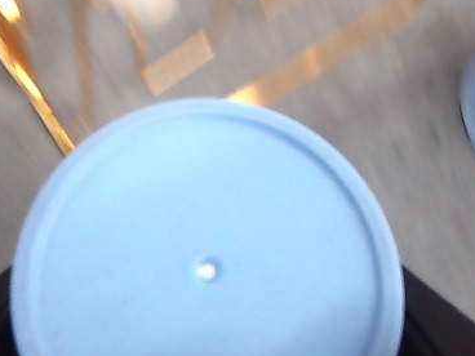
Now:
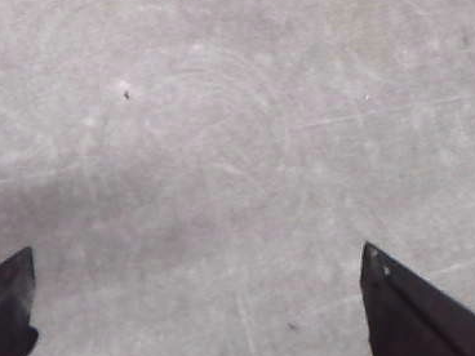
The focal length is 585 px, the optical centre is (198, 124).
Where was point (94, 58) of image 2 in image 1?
hidden
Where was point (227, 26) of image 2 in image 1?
hidden
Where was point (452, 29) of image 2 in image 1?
[384, 145]
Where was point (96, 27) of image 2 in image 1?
hidden
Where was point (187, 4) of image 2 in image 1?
hidden
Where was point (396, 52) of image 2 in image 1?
hidden
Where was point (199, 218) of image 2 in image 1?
out of view
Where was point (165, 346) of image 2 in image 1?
out of view
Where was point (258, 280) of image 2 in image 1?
out of view
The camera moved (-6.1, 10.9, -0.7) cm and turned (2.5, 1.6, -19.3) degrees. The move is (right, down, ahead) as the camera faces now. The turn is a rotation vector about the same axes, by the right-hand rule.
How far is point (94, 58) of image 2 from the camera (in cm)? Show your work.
In image 1: hidden, so can't triangulate
Estimated depth ≈ 26.8 cm
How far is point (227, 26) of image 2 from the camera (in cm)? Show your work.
In image 1: hidden, so can't triangulate
Estimated depth ≈ 29.2 cm
